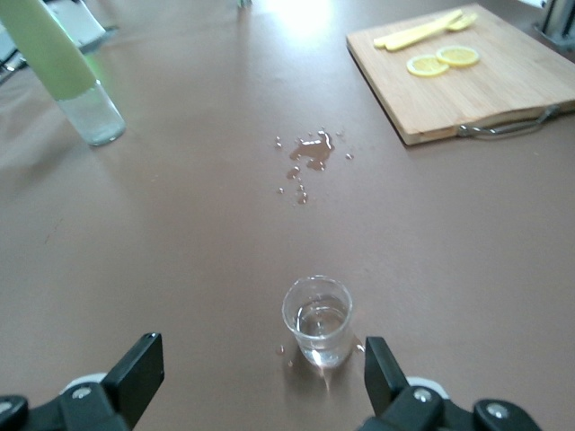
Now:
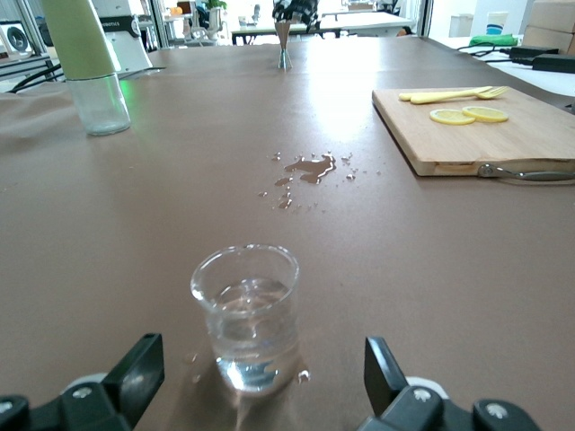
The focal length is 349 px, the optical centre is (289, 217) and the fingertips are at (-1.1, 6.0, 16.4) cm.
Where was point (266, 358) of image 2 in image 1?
[332, 346]
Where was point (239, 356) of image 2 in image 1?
[318, 347]
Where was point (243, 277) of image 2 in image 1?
[309, 297]
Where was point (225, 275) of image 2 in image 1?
[298, 299]
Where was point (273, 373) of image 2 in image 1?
[339, 353]
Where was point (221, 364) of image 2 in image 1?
[305, 351]
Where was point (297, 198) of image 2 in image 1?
[311, 190]
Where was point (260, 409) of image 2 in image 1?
[337, 375]
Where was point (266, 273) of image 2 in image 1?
[324, 291]
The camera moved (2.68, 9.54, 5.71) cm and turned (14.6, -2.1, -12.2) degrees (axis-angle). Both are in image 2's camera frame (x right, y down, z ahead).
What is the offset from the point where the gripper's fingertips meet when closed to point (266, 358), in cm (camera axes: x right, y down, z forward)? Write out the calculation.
Same point in image 1: (332, 346)
Lens distortion: small
Without the rotation = (332, 346) rotated by (-14.6, 2.1, 12.2) degrees = (309, 470)
Parallax in y = 470 - 358 = 112 px
Pixels from centre = 470 - 217 = 253 px
Depth = (focal length * move down - pixels from centre * move ahead) / parallax = (349 * 9.54 - 253 * 5.71) / 112 = (3329.46 - 1444.63) / 112 = 1884.83 / 112 = 16.8 cm
Right of the camera = (x - centre x) * depth / focal length = (266 - 289) * 16.8 / 349 = -1.1 cm
Down from the camera = (y - centre y) * depth / focal length = (358 - 217) * 16.8 / 349 = 6.8 cm
Offset = (right, down, depth) - fingertips = (-1.1, 6.8, 16.8) - (-1.1, 6.0, 16.4) = (0.0, 0.8, 0.4) cm
Between the fingers? yes
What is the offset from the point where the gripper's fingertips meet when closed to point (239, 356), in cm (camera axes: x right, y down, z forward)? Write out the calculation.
Same point in image 1: (318, 347)
Lens distortion: small
Without the rotation = (318, 347) rotated by (-14.6, 2.1, 12.2) degrees = (293, 467)
Parallax in y = 467 - 356 = 111 px
Pixels from centre = 467 - 217 = 250 px
Depth = (focal length * move down - pixels from centre * move ahead) / parallax = (349 * 9.54 - 250 * 5.71) / 111 = (3329.46 - 1427.5) / 111 = 1901.96 / 111 = 17.1 cm
Right of the camera = (x - centre x) * depth / focal length = (239 - 289) * 17.1 / 349 = -2.4 cm
Down from the camera = (y - centre y) * depth / focal length = (356 - 217) * 17.1 / 349 = 6.8 cm
Offset = (right, down, depth) - fingertips = (-2.4, 6.8, 17.1) - (-1.1, 6.0, 16.4) = (-1.3, 0.8, 0.7) cm
Between the fingers? maybe
